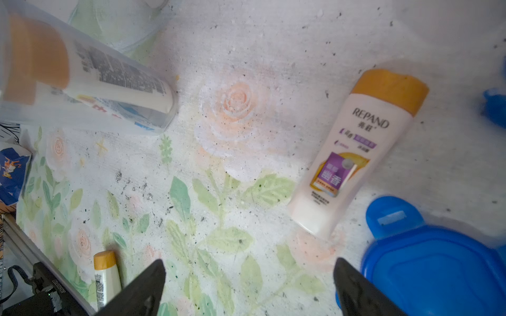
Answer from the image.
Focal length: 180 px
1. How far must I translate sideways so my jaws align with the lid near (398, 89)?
Right 0.096 metres.
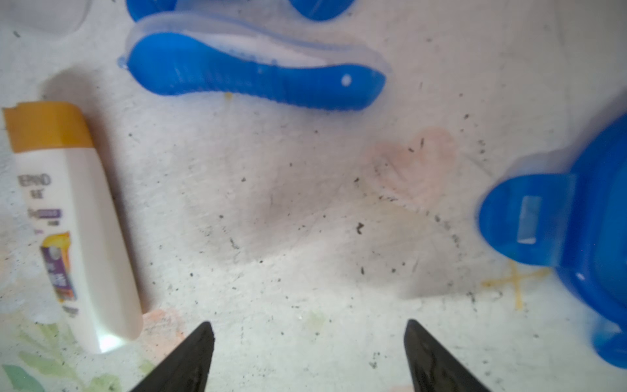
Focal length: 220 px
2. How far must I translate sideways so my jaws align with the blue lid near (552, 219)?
Right 0.094 metres.
